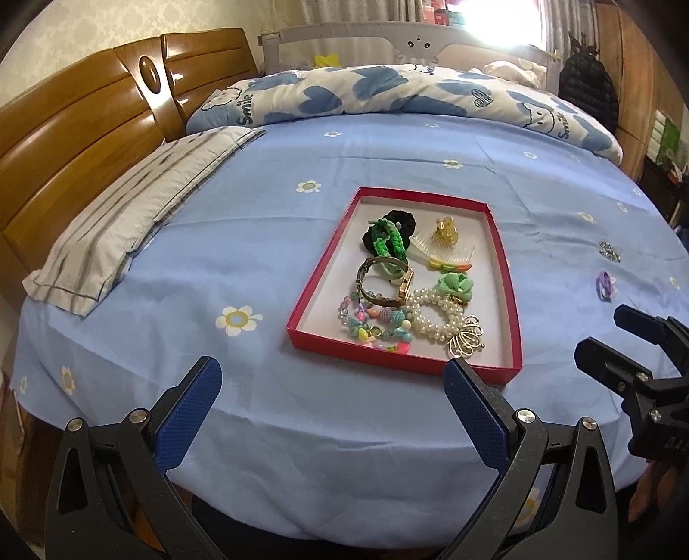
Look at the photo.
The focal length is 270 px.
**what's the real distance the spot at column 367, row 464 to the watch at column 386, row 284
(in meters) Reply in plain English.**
The Euclidean distance from the spot at column 367, row 464 to the watch at column 386, row 284 measures 0.187m.

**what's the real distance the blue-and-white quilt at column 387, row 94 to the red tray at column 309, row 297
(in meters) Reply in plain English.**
The Euclidean distance from the blue-and-white quilt at column 387, row 94 to the red tray at column 309, row 297 measures 0.853m.

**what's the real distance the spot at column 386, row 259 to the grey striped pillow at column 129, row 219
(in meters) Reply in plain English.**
The Euclidean distance from the spot at column 386, row 259 to the grey striped pillow at column 129, row 219 measures 0.472m.

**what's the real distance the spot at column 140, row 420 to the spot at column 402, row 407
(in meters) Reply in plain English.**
The Euclidean distance from the spot at column 140, row 420 to the spot at column 402, row 407 measures 0.186m.

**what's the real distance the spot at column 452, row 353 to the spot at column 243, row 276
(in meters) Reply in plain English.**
The Euclidean distance from the spot at column 452, row 353 to the spot at column 243, row 276 measures 0.254m.

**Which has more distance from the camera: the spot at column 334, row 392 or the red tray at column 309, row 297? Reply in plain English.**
Of the red tray at column 309, row 297 and the spot at column 334, row 392, the one with the larger depth is the red tray at column 309, row 297.

